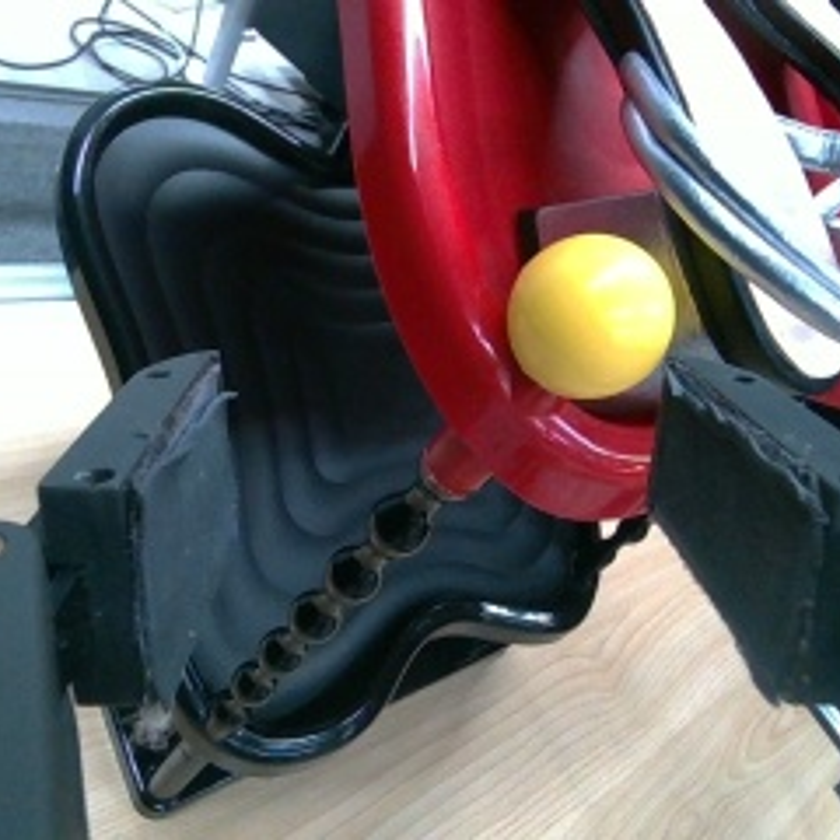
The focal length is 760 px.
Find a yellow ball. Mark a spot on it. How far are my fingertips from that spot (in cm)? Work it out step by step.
Where the fingertips would meet: at (460, 470), depth: about 11.4 cm
Yellow ball: at (593, 295), depth: about 13.8 cm
Ahead = object depth - fingertip depth = 13.8 - 11.4 = 2.4 cm
Right of the fingertips: about 2.6 cm
Down from the fingertips: about -3.0 cm
Distance = sqrt(ahead^2 + right^2 + down^2) = sqrt(2.4^2 + 2.6^2 + (-3.0)^2) = 4.6 cm
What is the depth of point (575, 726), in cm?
51.4
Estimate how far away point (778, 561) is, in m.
0.079
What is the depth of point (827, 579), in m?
0.074
